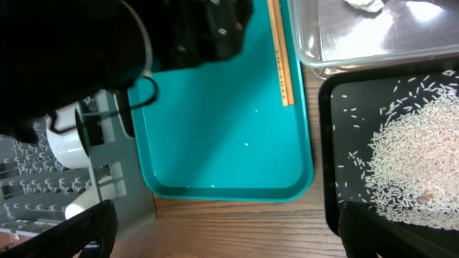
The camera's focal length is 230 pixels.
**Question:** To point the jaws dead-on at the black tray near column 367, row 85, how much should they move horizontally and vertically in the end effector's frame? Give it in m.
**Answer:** right: 0.158 / up: 0.006

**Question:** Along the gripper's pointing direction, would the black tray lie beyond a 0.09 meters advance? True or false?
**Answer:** true

